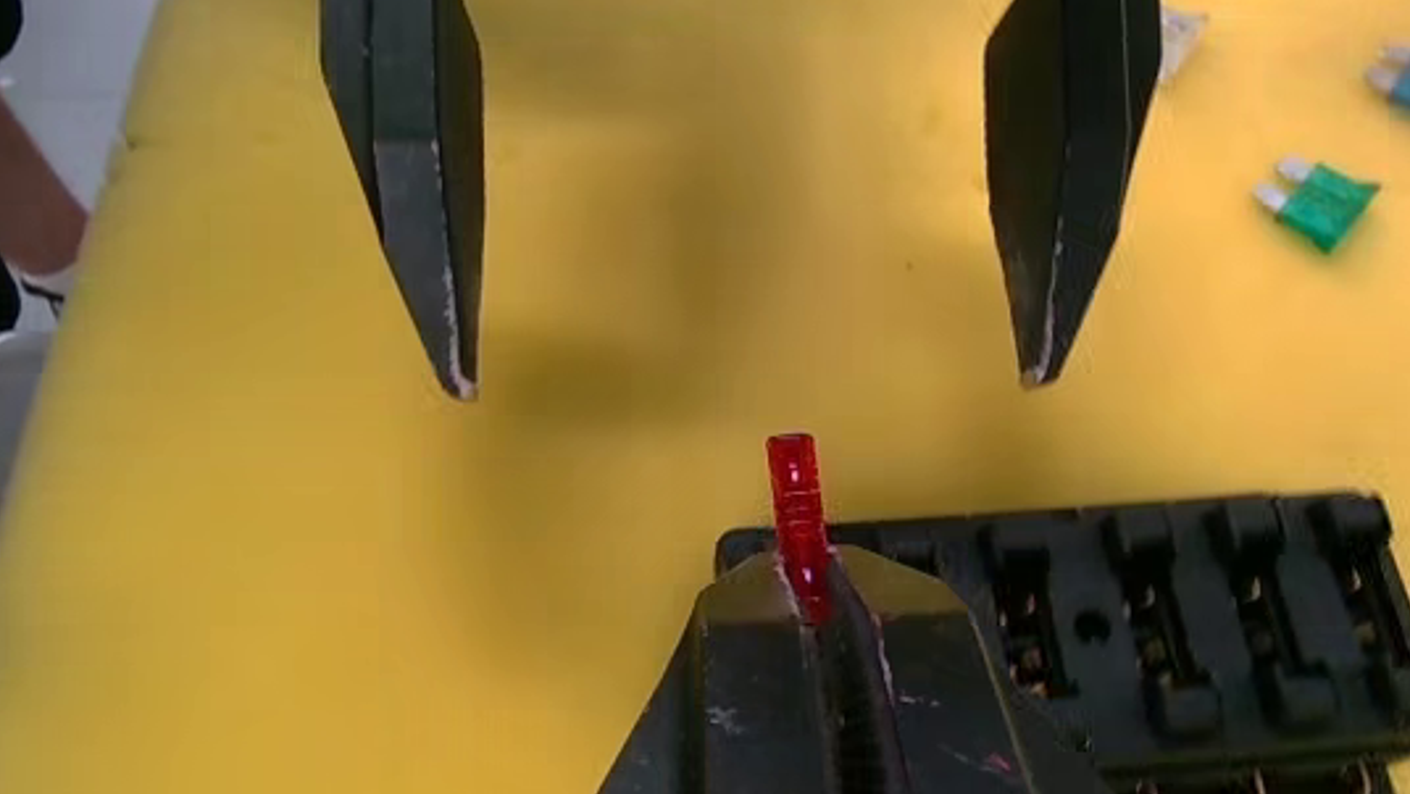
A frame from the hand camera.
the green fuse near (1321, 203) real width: 1.8 centimeters
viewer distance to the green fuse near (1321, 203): 19.5 centimeters
